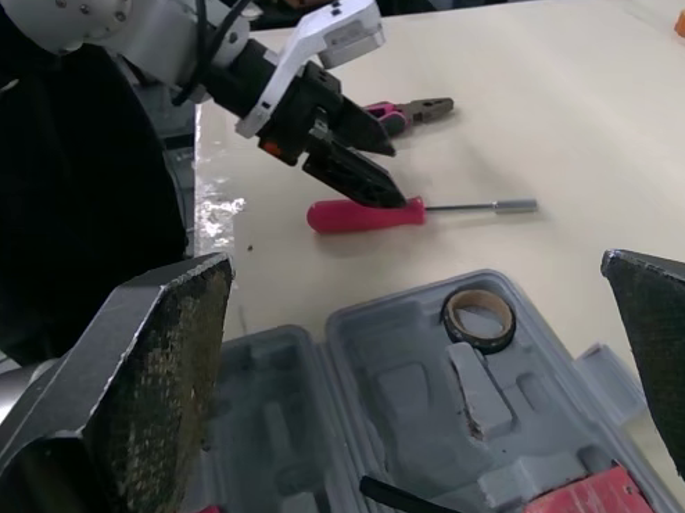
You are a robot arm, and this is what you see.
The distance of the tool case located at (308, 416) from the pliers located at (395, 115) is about 12 in.
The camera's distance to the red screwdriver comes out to 15 in.
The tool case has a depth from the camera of 11 in.
